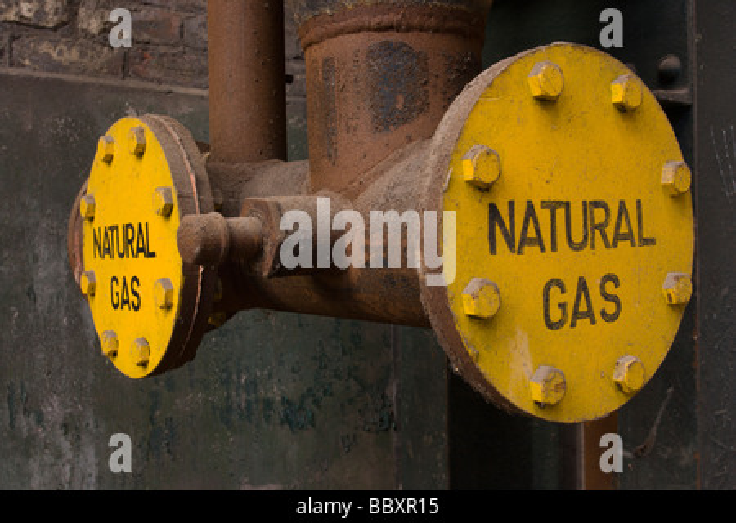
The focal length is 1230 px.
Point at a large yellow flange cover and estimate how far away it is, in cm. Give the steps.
Location: (561, 234)
Opposite edges: (561, 44), (565, 420)
Apparent span = sqrt((565 - 561)^2 + (420 - 44)^2) = 376 px
Actual span ≈ 29.0 cm
Distance from the camera = focal length * actual span / apparent span = 1230 * 29.0 / 376 = 94.9 cm
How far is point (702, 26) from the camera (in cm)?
115.0
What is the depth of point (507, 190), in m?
0.924
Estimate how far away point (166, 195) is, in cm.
110.5
